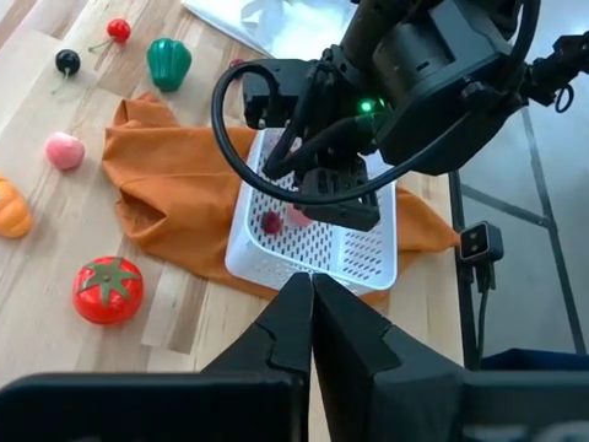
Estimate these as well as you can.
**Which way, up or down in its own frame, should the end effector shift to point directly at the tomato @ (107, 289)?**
You'd move down.

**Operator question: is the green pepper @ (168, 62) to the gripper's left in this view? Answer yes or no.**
yes

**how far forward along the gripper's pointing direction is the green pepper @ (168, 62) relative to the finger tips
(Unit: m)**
It's 0.376 m.

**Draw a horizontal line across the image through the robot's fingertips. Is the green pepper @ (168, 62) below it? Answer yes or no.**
No.

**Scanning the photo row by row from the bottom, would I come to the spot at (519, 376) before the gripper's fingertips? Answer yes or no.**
Yes.

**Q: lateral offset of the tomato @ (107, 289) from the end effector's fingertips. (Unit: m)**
0.144 m left.

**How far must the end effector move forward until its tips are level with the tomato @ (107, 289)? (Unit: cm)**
That'd be 17.2 cm.

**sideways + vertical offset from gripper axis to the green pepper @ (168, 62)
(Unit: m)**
Go 0.136 m left and 0.075 m up.

